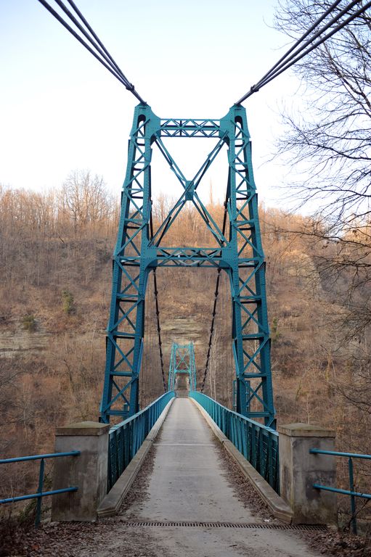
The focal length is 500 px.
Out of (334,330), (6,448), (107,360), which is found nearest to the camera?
(334,330)

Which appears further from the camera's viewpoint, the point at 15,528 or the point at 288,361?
the point at 288,361

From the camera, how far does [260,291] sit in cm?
1330

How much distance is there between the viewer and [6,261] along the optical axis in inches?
2815

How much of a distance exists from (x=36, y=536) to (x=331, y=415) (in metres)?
28.5

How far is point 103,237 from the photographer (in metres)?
76.2

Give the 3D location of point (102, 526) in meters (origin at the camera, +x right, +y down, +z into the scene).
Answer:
(-0.87, 2.59, 5.23)

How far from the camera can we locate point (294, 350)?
174ft

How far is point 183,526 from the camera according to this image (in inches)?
211

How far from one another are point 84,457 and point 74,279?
65.3 meters

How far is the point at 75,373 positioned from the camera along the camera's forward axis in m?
47.6

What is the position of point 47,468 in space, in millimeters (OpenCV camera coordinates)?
(-6733, 9303, 24484)

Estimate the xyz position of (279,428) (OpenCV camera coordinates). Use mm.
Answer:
(1133, 1809, 6023)

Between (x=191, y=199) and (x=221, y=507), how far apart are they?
10.3 m

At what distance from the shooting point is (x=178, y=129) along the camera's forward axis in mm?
14852

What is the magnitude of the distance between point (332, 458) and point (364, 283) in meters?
3.15

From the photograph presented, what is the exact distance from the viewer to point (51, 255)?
74125 mm

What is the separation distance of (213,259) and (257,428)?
253 inches

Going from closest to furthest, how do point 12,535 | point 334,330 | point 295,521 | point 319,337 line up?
point 12,535
point 295,521
point 334,330
point 319,337

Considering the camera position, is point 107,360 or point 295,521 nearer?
point 295,521

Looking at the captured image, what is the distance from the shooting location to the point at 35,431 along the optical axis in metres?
35.8

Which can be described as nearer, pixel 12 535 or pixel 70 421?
pixel 12 535

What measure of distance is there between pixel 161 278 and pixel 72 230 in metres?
18.4
